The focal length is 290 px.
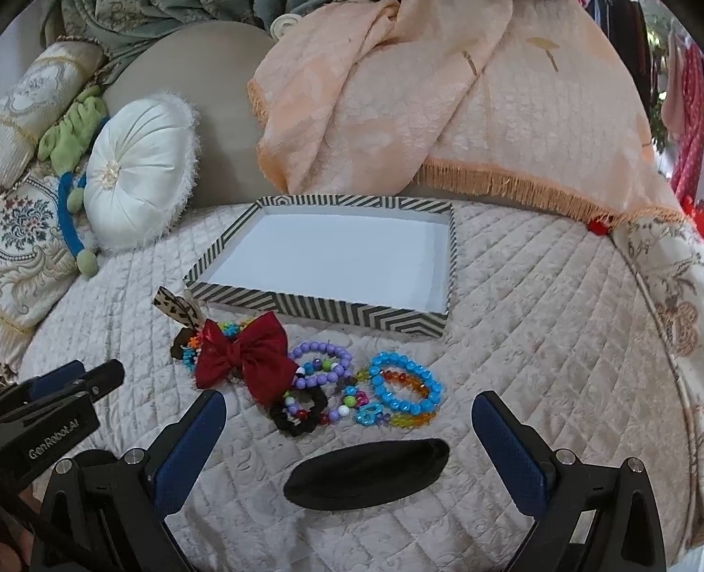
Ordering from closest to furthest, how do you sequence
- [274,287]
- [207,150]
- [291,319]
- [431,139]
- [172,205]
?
[291,319]
[274,287]
[431,139]
[172,205]
[207,150]

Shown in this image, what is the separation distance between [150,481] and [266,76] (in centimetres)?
63.0

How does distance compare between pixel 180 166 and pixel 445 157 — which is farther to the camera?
pixel 180 166

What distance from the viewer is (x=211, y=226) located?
53.9 centimetres

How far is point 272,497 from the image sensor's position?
0.178 meters

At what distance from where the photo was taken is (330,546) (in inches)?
5.86

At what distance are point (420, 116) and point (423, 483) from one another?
0.478 m

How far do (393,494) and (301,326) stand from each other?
0.200 metres

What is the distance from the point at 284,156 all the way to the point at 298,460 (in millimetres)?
495

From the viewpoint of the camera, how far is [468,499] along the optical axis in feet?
0.534

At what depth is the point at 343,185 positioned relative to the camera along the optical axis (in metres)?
0.514

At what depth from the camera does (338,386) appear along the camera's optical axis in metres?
0.247

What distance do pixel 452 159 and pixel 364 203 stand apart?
16.8cm

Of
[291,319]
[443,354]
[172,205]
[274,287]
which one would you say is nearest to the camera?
[443,354]

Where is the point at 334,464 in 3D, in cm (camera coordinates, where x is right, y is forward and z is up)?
(-1.1, 16.0, -11.1)

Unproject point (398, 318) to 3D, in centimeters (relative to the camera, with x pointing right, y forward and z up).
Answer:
(4.4, 27.3, -3.0)

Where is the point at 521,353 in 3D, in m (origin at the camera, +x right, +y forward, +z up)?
(0.171, 0.254, -0.064)

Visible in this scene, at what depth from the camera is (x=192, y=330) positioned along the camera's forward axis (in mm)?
272

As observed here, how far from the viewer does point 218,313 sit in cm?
34.0

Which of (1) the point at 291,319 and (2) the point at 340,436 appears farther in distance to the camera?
(1) the point at 291,319

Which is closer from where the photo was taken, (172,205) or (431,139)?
(431,139)

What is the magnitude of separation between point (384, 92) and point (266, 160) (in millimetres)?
245

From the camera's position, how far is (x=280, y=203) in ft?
1.616
